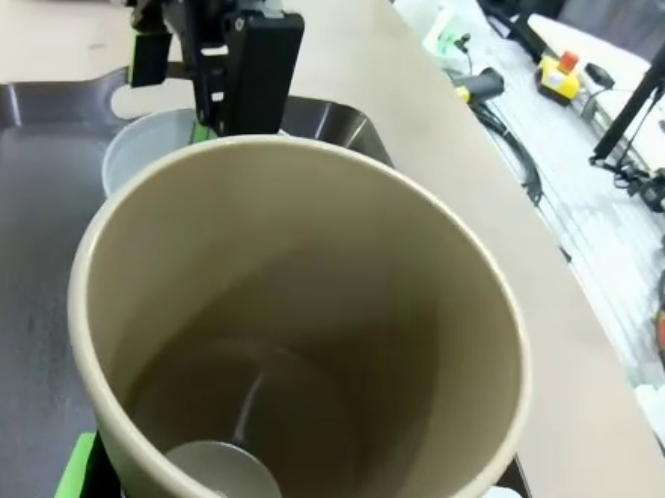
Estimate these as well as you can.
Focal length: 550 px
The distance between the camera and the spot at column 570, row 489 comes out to 28.2 cm.
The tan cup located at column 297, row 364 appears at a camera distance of 16.2 cm.
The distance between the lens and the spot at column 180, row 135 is 29.5 cm.
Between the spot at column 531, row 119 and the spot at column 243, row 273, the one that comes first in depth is the spot at column 243, row 273.
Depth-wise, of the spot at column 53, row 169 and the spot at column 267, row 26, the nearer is the spot at column 267, row 26.
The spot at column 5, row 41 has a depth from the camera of 38.5 cm.
